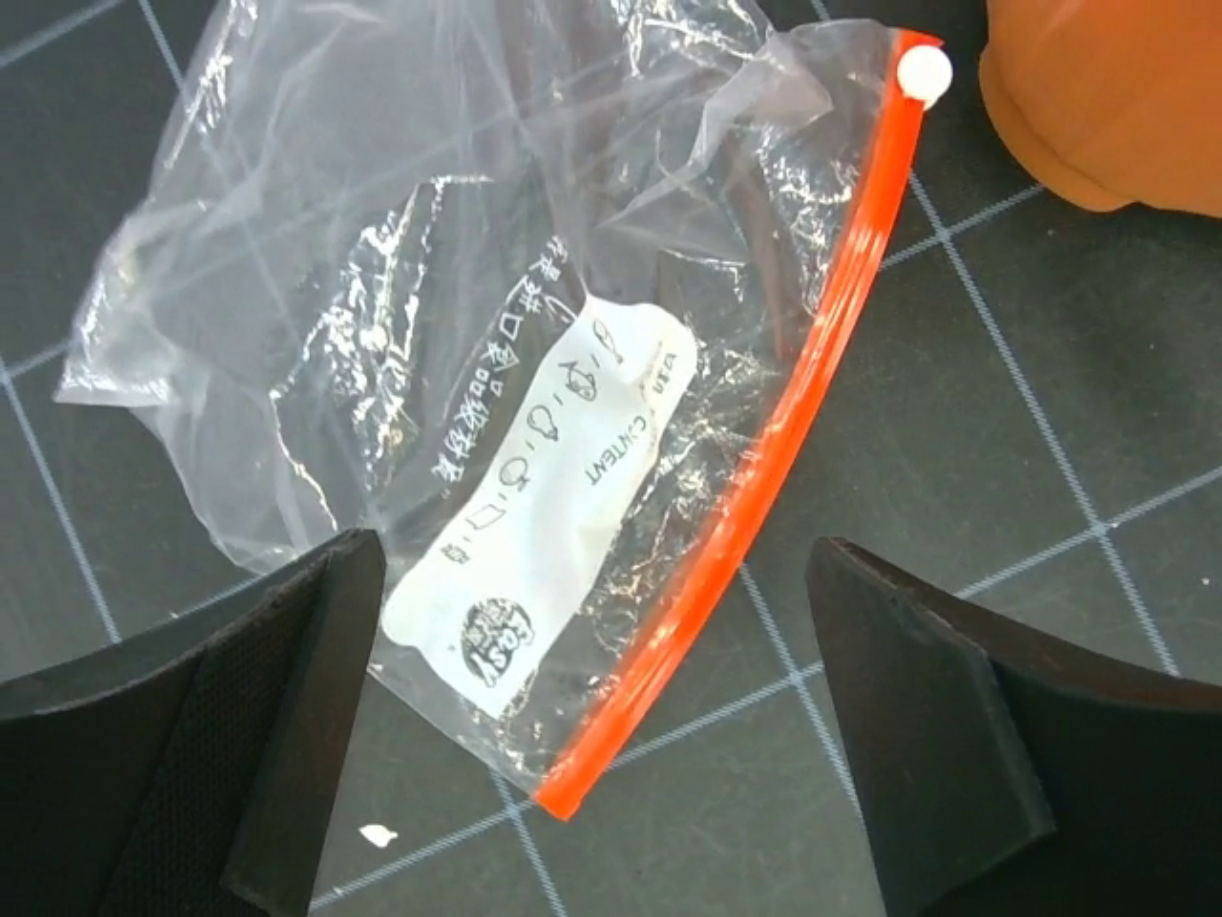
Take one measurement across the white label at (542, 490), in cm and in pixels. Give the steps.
Real size: about 4.2 cm
Opposite edges: (493, 458), (613, 536)
Apparent size = sqrt((613 - 493)^2 + (536 - 458)^2) = 143 px
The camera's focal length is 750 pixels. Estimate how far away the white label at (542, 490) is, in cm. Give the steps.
Distance from the camera = focal length * real size / apparent size = 750 * 4.2 / 143 = 22.0 cm
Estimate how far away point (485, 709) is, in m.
0.238
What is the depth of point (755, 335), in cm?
23.4
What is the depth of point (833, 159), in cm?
22.3
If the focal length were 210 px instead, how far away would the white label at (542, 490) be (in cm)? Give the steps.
Distance from the camera = focal length * real size / apparent size = 210 * 4.2 / 143 = 6.2 cm
